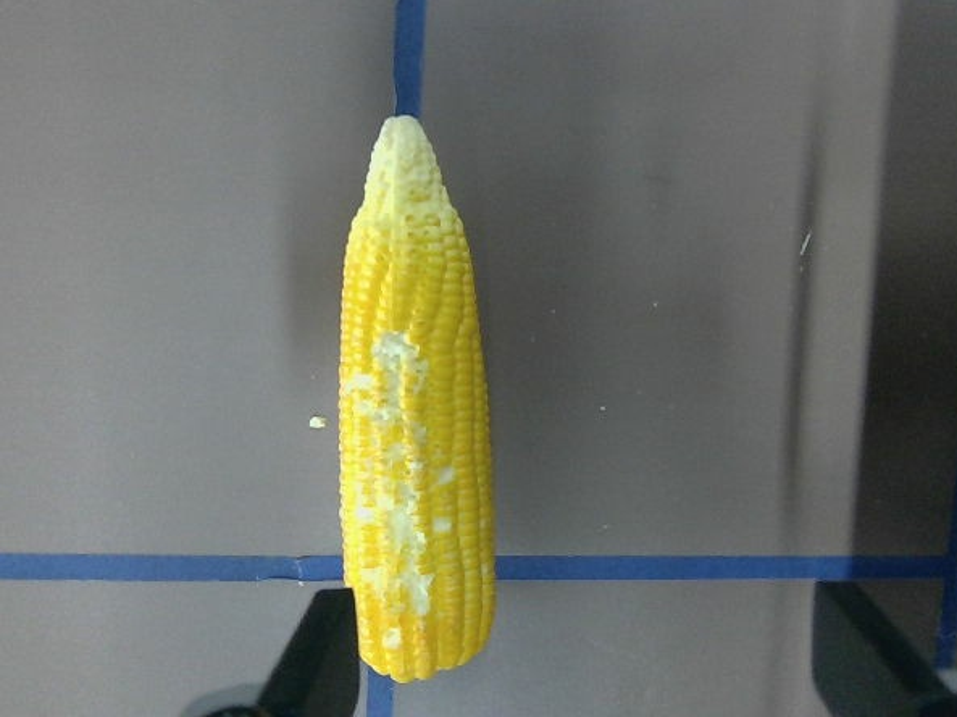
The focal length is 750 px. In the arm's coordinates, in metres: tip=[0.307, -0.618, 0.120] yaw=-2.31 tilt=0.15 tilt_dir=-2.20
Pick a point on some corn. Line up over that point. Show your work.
Corn: at (417, 515)
Going straight down, the gripper lands at: (504, 450)
Gap right in the image: about -0.034 m
Gap up in the image: about -0.007 m
Image right, in the arm's axes = (cos(yaw), sin(yaw)) = (cos(-2.31), sin(-2.31)) = (-0.674, -0.739)
Image up, in the arm's axes = (-sin(yaw), cos(yaw)) = (0.739, -0.674)
Move = gap right * image right + gap up * image up = -0.034 * (-0.674, -0.739) + (-0.007) * (0.739, -0.674) = (0.018, 0.030) m
New position = tip + move = (0.307, -0.618) + (0.018, 0.030) = (0.325, -0.588) m
Distance to move = sqrt(0.018^2 + 0.030^2) = 0.035 m
Lined up to begin with (within 0.02 m)? 0.035 >= 0.02, so no
